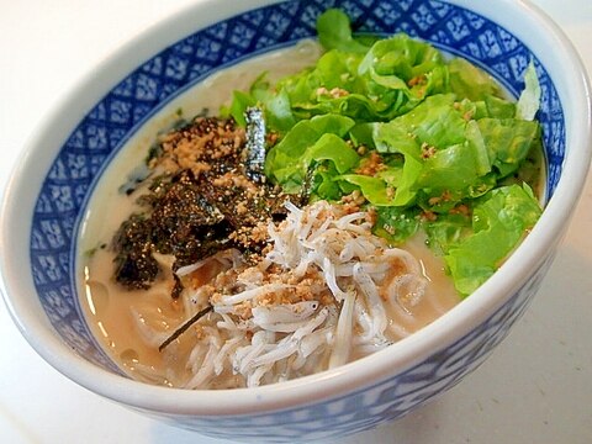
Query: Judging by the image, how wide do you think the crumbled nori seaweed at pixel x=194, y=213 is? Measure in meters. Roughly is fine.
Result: Roughly 0.05 m.
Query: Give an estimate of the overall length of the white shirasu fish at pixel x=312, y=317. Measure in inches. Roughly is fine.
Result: Roughly 3 in.
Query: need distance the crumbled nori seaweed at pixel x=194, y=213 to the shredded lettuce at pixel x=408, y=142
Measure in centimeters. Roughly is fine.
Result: Roughly 7 cm.
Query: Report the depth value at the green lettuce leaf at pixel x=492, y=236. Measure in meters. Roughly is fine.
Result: Roughly 0.36 m.
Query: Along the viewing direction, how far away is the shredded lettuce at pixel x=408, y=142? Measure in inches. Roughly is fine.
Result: Roughly 15 in.
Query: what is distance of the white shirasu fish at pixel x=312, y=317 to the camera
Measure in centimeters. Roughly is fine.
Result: Roughly 36 cm.
